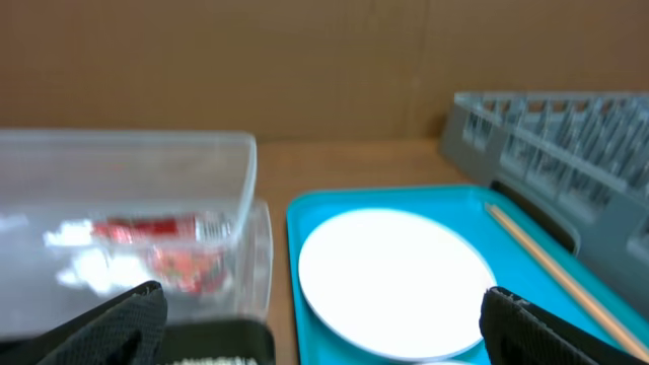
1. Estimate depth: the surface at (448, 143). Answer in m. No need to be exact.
It's about 0.60 m away.
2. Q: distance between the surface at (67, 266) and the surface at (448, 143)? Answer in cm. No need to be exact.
Best guess: 56 cm.
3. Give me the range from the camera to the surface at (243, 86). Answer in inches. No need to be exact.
I'd estimate 22 in.
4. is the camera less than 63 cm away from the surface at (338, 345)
yes
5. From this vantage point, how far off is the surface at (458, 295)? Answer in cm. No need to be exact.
31 cm.
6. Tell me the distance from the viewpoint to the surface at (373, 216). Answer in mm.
Roughly 392 mm from the viewpoint.
